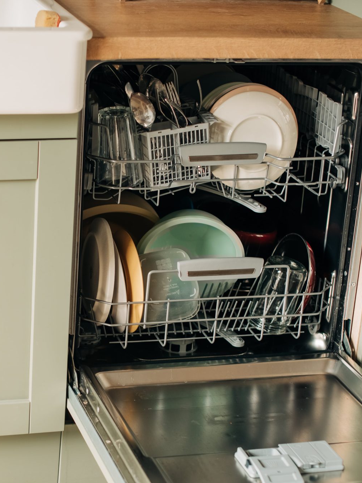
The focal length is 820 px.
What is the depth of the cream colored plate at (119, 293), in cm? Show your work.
Edge pixels: (115, 244), (120, 332)
Physical span ≈ 18.1 cm
Apparent span = √((120 - 115)² + (332 - 244)²) = 88 px
Distance = focal length · physical span / apparent span = 820 · 18.1 / 88 = 168.7 cm
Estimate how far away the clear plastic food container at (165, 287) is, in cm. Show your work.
Edge pixels: (169, 248), (169, 321)
Physical span ≈ 15.6 cm
Apparent span = 321 - 248 = 73 px
Distance = focal length · physical span / apparent span = 820 · 15.6 / 73 = 175.2 cm
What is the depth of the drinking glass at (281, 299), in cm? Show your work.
Edge pixels: (292, 258), (265, 333)
Physical span ≈ 17.5 cm
Apparent span = √((292 - 265)² + (333 - 258)²) = 80 px
Distance = focal length · physical span / apparent span = 820 · 17.5 / 80 = 179.4 cm
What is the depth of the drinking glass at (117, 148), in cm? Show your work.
Edge pixels: (111, 106), (121, 186)
Physical span ≈ 15.8 cm
Apparent span = √((121 - 111)² + (186 - 106)²) = 81 px
Distance = focal length · physical span / apparent span = 820 · 15.8 / 81 = 160.0 cm
